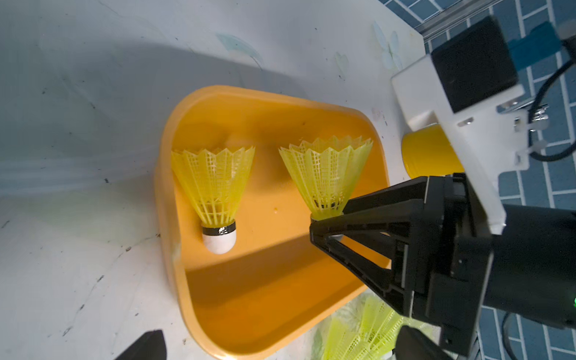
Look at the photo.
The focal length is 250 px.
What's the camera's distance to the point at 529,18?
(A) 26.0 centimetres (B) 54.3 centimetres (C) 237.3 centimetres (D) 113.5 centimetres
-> (B)
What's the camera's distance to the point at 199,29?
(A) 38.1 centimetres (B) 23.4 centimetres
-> (B)
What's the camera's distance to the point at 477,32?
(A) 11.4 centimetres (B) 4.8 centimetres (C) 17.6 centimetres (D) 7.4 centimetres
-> (A)
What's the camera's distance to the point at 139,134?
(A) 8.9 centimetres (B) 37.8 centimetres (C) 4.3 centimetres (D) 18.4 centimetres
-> (D)
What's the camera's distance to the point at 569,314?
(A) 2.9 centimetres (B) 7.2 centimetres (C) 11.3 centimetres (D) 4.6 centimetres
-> (C)
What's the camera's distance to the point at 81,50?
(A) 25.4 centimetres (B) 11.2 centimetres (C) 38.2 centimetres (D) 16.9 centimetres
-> (D)
